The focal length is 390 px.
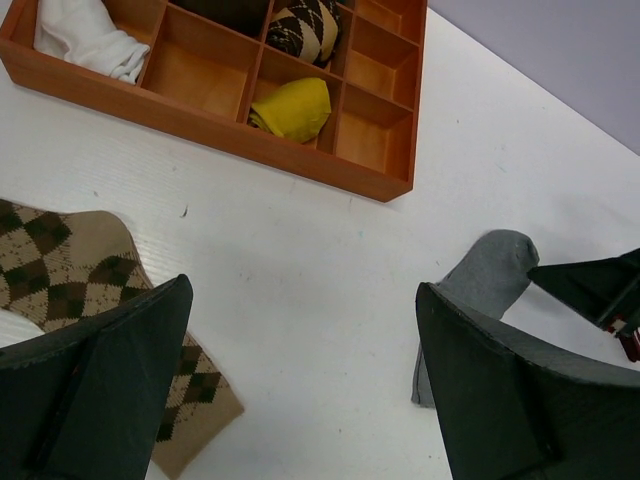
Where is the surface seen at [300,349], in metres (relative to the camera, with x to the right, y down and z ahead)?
(-0.017, 0.098, 0.359)

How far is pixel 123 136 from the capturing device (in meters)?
0.329

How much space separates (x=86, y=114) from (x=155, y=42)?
8.2 cm

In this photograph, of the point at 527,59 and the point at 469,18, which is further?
the point at 527,59

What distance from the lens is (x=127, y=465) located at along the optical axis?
0.102 m

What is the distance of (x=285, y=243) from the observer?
14.67 inches

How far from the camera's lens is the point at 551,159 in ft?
1.878

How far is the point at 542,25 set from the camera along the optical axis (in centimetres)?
50.7

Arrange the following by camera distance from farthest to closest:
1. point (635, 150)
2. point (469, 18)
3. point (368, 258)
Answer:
point (635, 150)
point (469, 18)
point (368, 258)

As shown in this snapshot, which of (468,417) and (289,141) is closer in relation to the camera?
(468,417)

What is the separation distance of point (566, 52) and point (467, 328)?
23.76 inches

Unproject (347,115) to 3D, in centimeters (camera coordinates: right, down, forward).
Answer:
(3.1, -13.8, 42.3)

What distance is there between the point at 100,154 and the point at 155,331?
26.0 centimetres

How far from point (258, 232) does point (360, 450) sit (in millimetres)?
226

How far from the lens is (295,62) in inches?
14.15

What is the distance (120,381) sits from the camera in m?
0.097

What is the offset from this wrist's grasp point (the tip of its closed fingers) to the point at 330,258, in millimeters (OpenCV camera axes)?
(18, -2, 241)

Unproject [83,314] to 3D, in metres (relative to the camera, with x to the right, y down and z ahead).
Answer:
(-0.171, 0.052, 0.282)

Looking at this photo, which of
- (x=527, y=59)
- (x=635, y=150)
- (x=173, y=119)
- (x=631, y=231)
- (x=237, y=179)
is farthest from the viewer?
(x=635, y=150)

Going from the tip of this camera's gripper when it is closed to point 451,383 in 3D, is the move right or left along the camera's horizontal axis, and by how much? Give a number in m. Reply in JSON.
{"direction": "right", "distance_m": 0.043}

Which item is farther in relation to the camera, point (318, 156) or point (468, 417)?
point (318, 156)

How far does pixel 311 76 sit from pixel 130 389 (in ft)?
1.110

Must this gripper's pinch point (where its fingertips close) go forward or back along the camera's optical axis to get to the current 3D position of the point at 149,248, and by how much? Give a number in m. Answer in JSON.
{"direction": "forward", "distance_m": 0.172}

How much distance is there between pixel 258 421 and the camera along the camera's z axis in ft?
1.087

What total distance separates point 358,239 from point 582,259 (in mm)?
373

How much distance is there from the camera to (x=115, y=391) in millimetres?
95

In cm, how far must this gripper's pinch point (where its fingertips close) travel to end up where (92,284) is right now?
21.3
